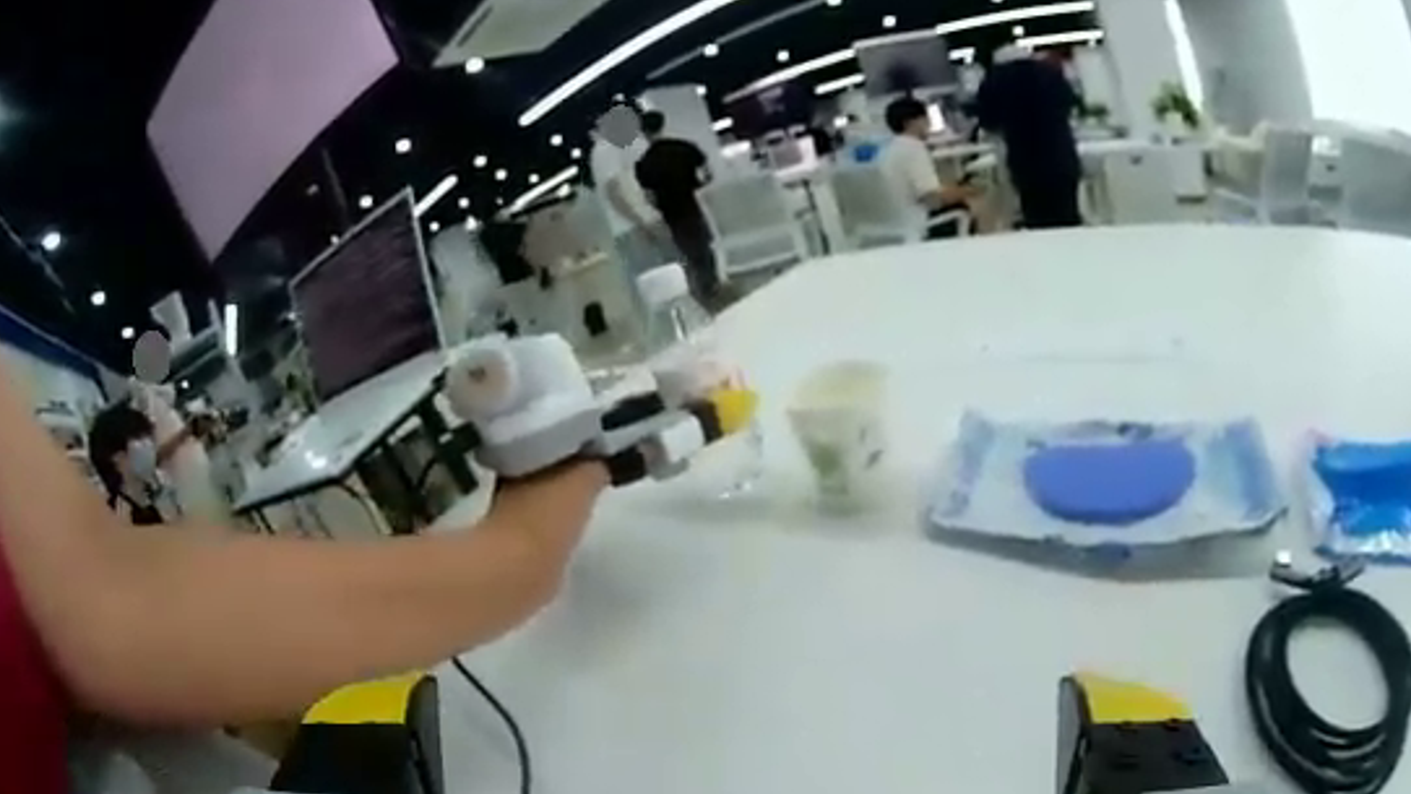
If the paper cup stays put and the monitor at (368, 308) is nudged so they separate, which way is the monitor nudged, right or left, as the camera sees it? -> Left
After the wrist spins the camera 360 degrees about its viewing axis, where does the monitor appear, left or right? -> Left
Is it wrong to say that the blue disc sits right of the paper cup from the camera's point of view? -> No
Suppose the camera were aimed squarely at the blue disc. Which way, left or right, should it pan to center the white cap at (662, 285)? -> Left
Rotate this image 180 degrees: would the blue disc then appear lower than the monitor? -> No
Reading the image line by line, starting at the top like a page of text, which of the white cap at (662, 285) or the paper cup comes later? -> The paper cup
